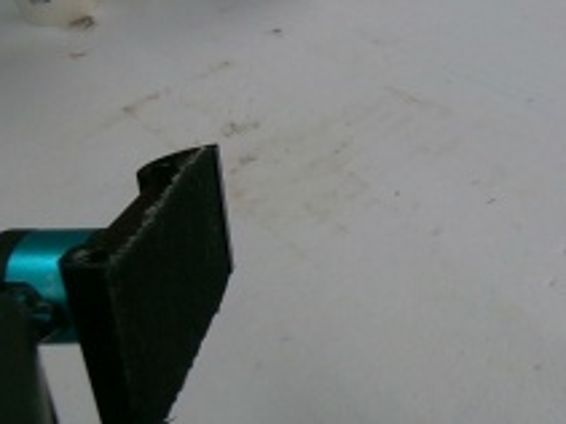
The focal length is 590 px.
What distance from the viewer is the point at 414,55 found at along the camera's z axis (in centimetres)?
36.5

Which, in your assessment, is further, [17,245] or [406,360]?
[406,360]

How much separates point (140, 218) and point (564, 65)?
0.321 metres

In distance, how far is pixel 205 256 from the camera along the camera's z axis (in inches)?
4.18

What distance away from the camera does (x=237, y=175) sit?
0.305 m

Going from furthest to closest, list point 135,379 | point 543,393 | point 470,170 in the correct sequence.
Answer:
point 470,170
point 543,393
point 135,379

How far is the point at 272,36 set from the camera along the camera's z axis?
41.1cm

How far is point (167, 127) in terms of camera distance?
1.137ft

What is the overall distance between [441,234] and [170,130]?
17.1 centimetres

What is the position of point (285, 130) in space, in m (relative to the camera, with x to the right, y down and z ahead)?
(0.003, -0.045, 0.327)

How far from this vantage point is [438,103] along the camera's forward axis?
32.2 centimetres

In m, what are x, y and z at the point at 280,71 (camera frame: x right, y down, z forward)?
(0.000, -0.089, 0.375)

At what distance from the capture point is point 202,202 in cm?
10.6

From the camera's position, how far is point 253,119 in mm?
339

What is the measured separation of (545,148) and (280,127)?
143 millimetres

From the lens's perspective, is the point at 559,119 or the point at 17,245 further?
the point at 559,119

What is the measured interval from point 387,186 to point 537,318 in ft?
0.322

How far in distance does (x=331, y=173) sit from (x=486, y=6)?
0.676 feet

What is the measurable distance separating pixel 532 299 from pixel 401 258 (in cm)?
5.7

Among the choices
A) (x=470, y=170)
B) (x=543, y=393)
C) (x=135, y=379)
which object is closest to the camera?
(x=135, y=379)

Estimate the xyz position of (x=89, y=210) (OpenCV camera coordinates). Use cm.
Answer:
(-9.2, -0.1, 30.5)

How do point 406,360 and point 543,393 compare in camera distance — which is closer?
point 543,393

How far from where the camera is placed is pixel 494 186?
0.870 ft
